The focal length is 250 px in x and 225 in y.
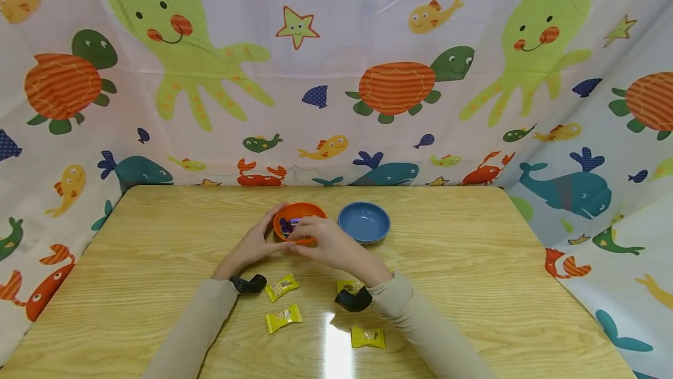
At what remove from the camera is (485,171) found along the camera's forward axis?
2.288 ft

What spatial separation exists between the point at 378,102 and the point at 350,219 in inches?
10.87

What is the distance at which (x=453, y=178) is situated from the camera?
0.695 m

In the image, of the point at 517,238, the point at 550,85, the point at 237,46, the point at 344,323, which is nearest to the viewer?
the point at 237,46

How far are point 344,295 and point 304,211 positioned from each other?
229 mm

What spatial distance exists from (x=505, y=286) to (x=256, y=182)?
2.015 feet

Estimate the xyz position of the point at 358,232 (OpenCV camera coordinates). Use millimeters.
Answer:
(51, 103, 552)

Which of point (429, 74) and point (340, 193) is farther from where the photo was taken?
point (340, 193)

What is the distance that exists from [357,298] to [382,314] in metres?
0.043

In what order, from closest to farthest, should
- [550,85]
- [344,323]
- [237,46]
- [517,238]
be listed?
1. [237,46]
2. [344,323]
3. [550,85]
4. [517,238]

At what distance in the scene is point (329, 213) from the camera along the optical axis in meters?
0.603

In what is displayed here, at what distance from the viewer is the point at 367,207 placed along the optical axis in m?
0.585

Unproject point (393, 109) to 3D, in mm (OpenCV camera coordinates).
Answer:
(117, -177, 508)

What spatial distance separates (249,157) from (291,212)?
0.164 metres

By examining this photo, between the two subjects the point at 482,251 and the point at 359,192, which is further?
the point at 359,192

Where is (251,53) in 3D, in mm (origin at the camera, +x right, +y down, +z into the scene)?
(-136, -245, 414)

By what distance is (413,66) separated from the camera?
0.446 meters

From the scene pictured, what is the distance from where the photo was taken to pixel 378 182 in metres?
0.693

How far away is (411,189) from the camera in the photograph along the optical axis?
704 millimetres

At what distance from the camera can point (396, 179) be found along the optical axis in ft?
2.239

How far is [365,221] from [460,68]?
370 mm

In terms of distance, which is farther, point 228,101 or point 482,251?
point 482,251

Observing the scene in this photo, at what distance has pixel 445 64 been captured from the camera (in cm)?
45.3
